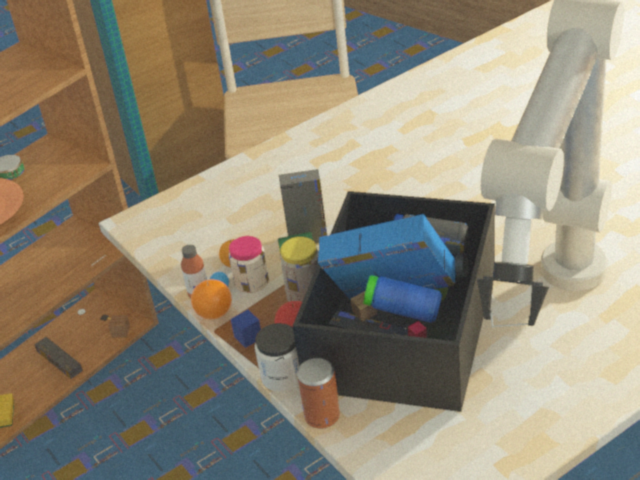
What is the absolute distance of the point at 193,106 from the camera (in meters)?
3.944

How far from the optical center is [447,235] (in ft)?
7.227

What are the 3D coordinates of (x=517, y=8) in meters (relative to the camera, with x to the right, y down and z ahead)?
(0.780, -0.914, 4.469)

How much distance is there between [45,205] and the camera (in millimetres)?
3082

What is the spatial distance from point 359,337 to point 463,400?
23.5cm

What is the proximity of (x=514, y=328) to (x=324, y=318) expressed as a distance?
369 millimetres

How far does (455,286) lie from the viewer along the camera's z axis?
230.1cm

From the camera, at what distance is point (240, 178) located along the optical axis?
267.2 centimetres

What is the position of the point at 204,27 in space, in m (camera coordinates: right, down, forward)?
(-0.389, -0.716, 3.813)

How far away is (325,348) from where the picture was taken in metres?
2.034

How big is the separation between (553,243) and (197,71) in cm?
189.3

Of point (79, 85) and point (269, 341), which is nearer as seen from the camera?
point (269, 341)

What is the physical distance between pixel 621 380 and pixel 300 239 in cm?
67.4

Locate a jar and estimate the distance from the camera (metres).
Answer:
[298, 266], 2.230 metres

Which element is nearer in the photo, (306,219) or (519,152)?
(519,152)

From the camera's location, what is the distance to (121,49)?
138.39 inches

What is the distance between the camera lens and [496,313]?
2233 mm

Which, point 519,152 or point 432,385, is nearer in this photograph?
point 519,152

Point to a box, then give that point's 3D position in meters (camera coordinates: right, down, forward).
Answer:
(303, 203), at (-0.035, -0.077, 2.386)
